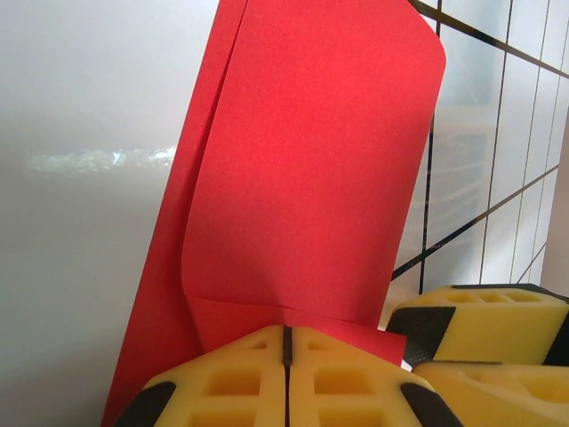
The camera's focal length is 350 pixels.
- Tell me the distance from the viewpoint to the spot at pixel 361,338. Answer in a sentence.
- The spot at pixel 361,338 is at a depth of 115 mm.
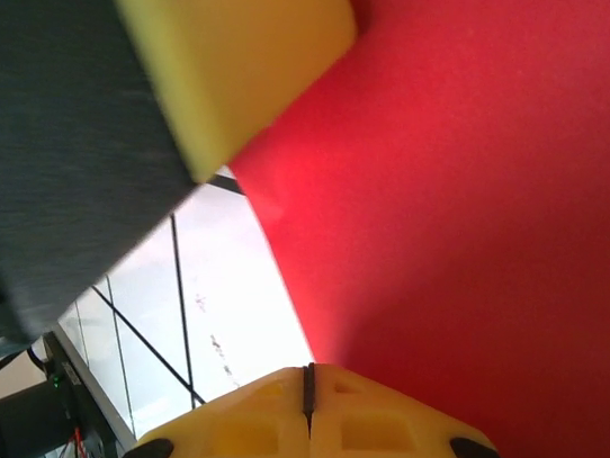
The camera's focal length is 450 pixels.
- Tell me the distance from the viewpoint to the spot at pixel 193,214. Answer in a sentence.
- The spot at pixel 193,214 is at a depth of 156 mm.
